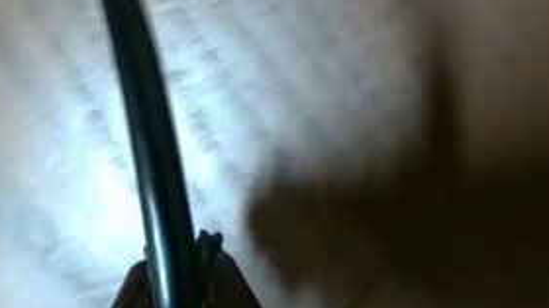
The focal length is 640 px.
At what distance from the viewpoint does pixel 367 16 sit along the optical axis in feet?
0.322

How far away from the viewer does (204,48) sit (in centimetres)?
10.7

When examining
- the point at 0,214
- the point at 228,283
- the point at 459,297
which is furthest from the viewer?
the point at 0,214

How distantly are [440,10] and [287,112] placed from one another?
0.092 feet

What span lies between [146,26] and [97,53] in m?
0.012

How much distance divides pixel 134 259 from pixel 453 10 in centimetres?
7.2

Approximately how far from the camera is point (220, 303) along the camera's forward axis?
0.268ft

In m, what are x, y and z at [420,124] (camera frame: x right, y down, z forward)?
(0.021, -0.005, 0.101)

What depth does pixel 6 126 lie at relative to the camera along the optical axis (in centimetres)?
12.3

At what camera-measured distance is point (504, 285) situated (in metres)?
0.104

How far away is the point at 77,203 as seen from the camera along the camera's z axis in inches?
4.83

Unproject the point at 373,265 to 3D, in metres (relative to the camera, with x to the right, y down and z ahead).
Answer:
(0.015, 0.018, 0.109)

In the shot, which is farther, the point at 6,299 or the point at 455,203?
the point at 6,299

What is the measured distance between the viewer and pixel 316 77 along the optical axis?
103mm

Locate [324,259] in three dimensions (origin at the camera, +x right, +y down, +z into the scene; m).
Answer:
(0.008, 0.017, 0.111)

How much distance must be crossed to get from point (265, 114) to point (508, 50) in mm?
37

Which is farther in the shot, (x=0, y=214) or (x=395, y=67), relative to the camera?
(x=0, y=214)

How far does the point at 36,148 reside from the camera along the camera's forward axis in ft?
0.400

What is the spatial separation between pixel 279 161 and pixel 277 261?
0.018 m

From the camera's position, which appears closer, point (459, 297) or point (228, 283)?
point (228, 283)

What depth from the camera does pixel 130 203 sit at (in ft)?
0.391

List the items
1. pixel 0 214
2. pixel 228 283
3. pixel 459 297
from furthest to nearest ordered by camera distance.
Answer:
1. pixel 0 214
2. pixel 459 297
3. pixel 228 283

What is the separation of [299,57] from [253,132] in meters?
0.015
